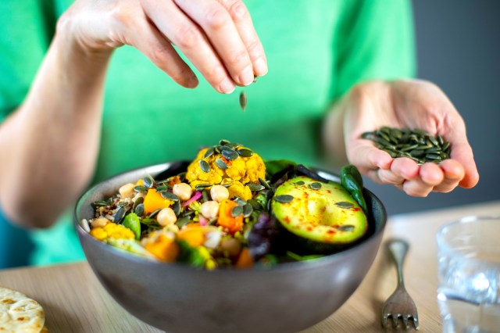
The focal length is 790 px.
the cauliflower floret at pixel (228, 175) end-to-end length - 2 inches
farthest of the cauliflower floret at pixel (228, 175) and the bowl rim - the cauliflower floret
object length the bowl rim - 7 inches
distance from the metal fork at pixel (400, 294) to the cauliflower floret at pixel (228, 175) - 6 inches
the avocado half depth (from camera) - 20 inches
